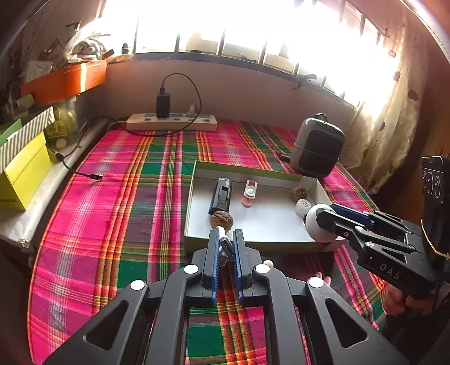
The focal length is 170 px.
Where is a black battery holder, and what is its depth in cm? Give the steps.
Position in the image: (221, 195)
Edge pixels: (212, 195), (230, 199)
Span in the image = sqrt((230 - 212)**2 + (199 - 195)**2) = 18 px
Real span ~ 2.6 cm
Depth = focal length * real span / span in the image = 170 * 2.6 / 18 = 24.6 cm
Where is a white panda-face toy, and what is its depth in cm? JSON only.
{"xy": [318, 225], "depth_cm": 15.8}
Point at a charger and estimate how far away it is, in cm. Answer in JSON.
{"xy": [163, 105], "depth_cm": 40.6}
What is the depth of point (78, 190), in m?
0.223
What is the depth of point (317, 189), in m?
0.306
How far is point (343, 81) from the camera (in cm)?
50.4
